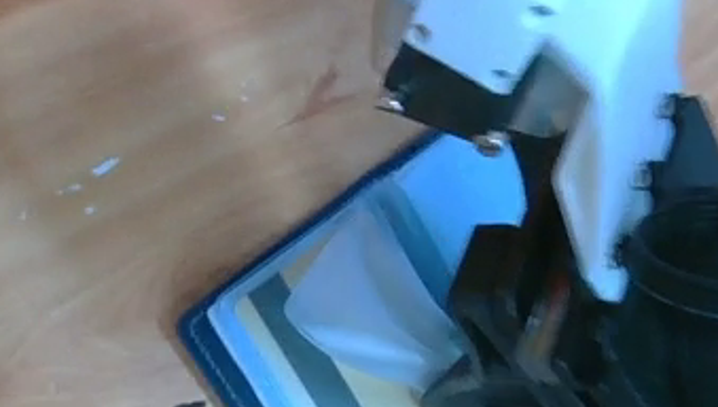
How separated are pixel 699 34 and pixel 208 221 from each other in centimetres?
23.0

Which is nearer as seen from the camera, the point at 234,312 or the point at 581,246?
the point at 581,246

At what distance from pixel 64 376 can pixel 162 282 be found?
38 mm

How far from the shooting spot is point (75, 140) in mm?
261

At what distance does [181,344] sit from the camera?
0.887 ft

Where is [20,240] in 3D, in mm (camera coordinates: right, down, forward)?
(-93, 11, 251)

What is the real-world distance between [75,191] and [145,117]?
0.099ft

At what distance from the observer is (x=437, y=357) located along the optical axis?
0.296 m

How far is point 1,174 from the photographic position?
0.250 metres

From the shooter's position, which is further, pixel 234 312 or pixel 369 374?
pixel 369 374

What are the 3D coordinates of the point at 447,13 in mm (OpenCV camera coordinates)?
(14, -29, 149)

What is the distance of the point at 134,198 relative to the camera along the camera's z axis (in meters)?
0.267

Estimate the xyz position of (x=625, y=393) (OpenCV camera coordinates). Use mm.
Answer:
(54, 39, 182)

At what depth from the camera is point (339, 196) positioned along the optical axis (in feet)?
0.985

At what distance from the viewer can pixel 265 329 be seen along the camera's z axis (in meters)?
0.275

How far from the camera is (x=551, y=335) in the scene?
0.576ft

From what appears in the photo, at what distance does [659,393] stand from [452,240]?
12.5 cm

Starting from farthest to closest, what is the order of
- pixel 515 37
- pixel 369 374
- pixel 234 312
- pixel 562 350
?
pixel 369 374 > pixel 234 312 > pixel 562 350 > pixel 515 37

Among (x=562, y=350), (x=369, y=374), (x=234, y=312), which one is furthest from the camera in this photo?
(x=369, y=374)

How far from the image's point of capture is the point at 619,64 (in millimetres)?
150

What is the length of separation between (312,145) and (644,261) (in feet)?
0.450
